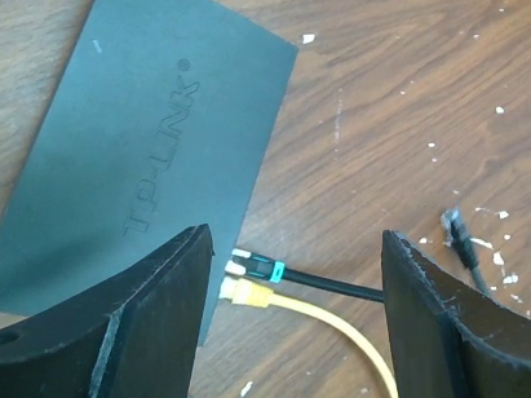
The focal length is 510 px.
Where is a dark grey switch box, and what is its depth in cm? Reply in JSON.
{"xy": [149, 150], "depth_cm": 22.7}
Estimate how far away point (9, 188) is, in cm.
21.8
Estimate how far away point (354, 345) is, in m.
0.321
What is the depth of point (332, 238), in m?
0.312
